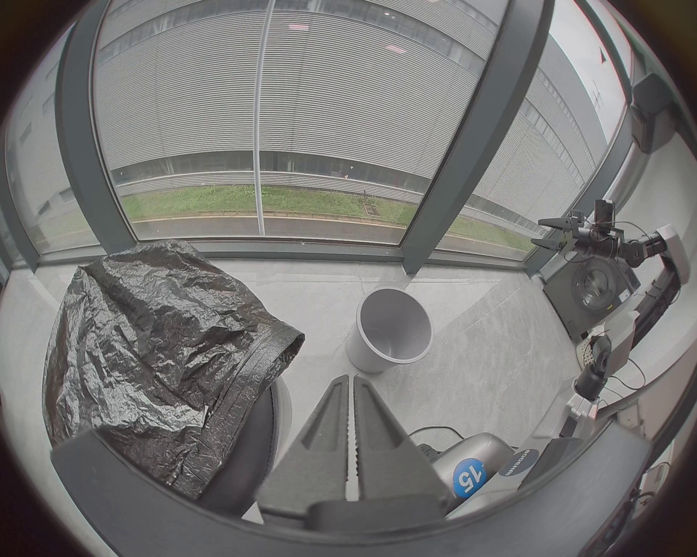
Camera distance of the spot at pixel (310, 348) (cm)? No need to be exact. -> 61
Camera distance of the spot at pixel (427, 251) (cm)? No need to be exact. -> 83
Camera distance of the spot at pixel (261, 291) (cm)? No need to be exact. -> 70
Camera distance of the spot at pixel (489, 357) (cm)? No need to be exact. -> 75
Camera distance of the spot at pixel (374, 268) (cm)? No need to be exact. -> 93
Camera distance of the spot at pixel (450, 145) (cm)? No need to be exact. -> 58
